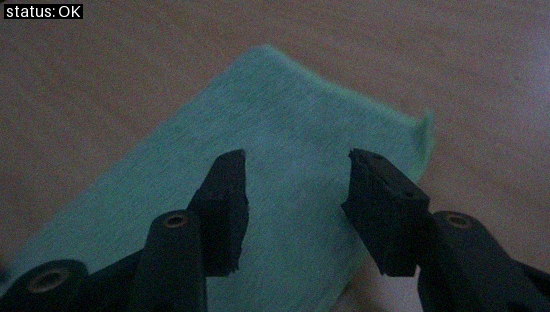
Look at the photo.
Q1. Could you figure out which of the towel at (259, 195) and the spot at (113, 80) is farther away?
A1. The spot at (113, 80), it's more distant.

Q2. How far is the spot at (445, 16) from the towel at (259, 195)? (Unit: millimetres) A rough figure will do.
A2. Approximately 180 millimeters.

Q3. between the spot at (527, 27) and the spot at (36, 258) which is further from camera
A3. Farther: the spot at (527, 27)

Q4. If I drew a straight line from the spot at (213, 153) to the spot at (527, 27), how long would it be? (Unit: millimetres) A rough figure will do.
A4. Looks like 206 millimeters.

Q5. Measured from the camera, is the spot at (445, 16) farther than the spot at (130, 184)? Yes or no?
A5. yes

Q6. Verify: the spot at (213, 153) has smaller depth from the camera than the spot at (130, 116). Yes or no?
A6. yes

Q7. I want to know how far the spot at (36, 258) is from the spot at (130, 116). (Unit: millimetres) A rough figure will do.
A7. Approximately 95 millimeters.

